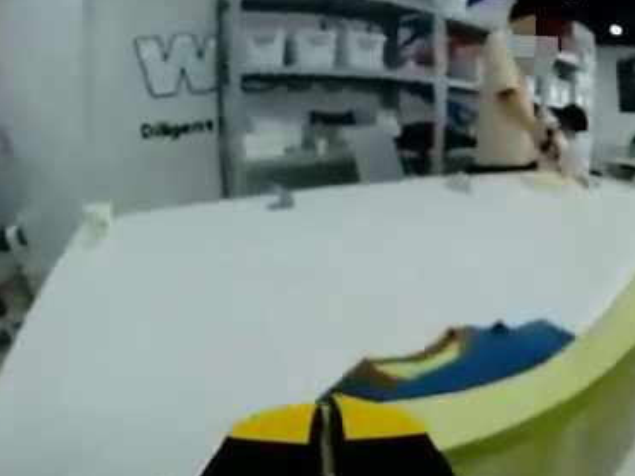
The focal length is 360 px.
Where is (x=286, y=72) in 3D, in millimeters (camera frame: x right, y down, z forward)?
(-184, -971, 1987)

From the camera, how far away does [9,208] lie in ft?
4.82

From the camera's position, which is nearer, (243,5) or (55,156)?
(55,156)

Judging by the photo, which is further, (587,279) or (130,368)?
(587,279)

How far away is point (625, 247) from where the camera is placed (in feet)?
2.06

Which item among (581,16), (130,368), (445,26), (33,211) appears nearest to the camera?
(130,368)

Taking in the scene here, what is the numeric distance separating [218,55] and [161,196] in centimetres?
110.6

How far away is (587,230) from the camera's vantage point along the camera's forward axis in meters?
0.74

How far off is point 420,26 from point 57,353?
3375 mm

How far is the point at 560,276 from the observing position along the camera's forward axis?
52.1 centimetres

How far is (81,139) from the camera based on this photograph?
6.219ft

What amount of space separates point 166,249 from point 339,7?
2.44 m

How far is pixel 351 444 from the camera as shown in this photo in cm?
8.2

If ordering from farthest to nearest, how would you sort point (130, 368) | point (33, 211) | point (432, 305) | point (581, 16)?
point (581, 16) → point (33, 211) → point (432, 305) → point (130, 368)

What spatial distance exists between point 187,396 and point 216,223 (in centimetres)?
55.6

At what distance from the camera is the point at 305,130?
2.79 m

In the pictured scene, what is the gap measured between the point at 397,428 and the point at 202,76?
2708 mm

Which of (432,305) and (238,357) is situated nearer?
(238,357)

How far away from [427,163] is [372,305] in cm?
230.9

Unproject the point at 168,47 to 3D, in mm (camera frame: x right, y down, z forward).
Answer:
(-1062, -1354, 2181)

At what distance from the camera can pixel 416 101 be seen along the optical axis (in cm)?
312.2

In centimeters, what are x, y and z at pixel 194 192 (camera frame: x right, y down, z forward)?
(-91.2, -33.5, 257.7)

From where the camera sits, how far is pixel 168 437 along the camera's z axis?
265 mm
